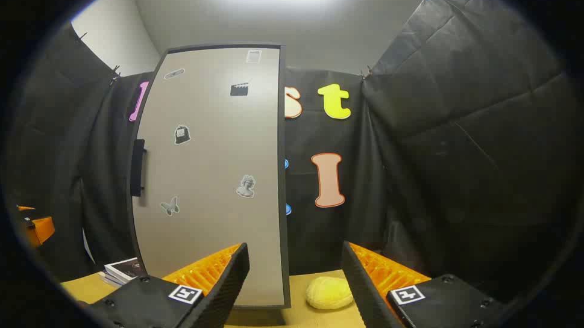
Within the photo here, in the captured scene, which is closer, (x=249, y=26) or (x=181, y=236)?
(x=181, y=236)

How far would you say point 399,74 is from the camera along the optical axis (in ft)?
2.285

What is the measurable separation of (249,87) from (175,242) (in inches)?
18.07

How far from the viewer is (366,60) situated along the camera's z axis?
2066 mm

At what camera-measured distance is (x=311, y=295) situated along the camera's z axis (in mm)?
456

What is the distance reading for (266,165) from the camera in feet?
1.360

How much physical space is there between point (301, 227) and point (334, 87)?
103.8cm

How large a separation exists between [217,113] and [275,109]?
0.139 metres

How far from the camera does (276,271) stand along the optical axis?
364 millimetres

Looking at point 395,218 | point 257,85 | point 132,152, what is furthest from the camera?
point 395,218

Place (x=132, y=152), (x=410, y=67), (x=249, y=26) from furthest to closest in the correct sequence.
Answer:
(x=249, y=26)
(x=410, y=67)
(x=132, y=152)

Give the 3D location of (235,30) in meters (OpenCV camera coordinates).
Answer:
(-0.668, -1.752, 1.644)

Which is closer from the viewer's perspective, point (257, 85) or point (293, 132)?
point (257, 85)

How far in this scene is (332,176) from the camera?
1.065 meters

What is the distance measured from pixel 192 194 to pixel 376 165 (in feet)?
3.081

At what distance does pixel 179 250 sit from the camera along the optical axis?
0.344m

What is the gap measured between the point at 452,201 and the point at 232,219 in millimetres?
698

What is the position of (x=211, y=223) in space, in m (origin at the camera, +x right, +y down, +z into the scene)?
(-0.174, 0.146, 0.374)

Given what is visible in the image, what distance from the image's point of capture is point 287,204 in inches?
44.02

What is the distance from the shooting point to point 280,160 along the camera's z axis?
1.374 ft

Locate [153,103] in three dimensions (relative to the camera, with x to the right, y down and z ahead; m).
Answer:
(-0.369, -0.183, 0.390)

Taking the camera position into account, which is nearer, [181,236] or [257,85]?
[181,236]

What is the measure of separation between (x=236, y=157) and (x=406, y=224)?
0.835 meters
